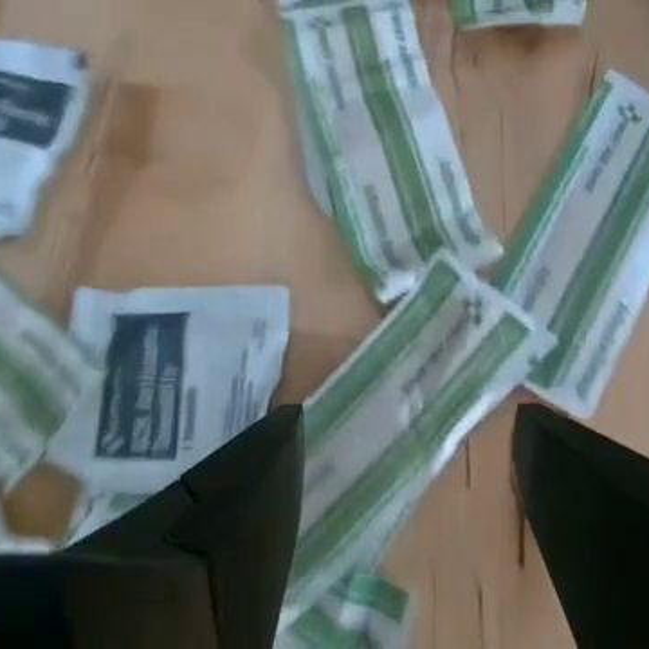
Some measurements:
- If I tell the robot to shift its gripper rightward in the camera frame, will that help it reach the green strip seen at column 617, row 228?
- yes
- If the green strip is struck on the side facing toward the narrow green-white strip packet seen at column 442, row 361, which way does it get knocked from the camera's view, right or left?
- right
- Cutting away the image from the top down, is the narrow green-white strip packet seen at column 442, row 361 gone before the green strip?
- no
- Gust hitting the narrow green-white strip packet seen at column 442, row 361 on its outward-facing side: would it move right or left in the photo?
- left
- Suppose you tipped the photo onto its side so its top edge faced right. Which of the green strip or the narrow green-white strip packet seen at column 442, row 361 would sit nearer the left edge?
- the narrow green-white strip packet
